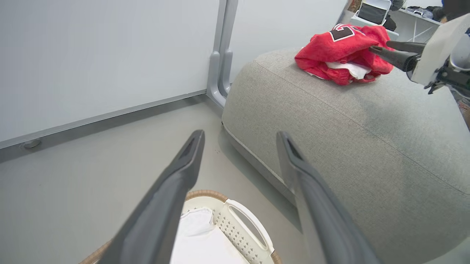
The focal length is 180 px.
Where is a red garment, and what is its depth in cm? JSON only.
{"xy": [342, 45], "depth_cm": 32.4}
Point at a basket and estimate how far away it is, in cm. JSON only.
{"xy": [258, 252], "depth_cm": 32.7}
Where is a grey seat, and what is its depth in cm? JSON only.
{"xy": [379, 133], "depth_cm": 30.5}
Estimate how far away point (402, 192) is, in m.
0.281
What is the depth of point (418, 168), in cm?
27.4
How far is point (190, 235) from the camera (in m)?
0.368
